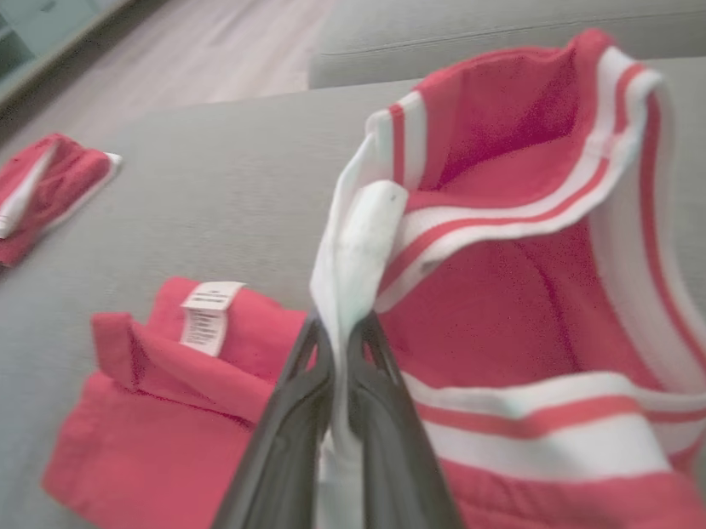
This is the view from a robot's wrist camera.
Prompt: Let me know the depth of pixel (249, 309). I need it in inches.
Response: 8.9

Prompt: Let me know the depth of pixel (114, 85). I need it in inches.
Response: 71.6

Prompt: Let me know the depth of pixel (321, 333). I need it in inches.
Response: 3.5

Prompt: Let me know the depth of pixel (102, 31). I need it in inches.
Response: 97.4

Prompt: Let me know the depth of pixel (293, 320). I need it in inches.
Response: 8.4

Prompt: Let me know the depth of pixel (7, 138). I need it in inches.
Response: 72.3

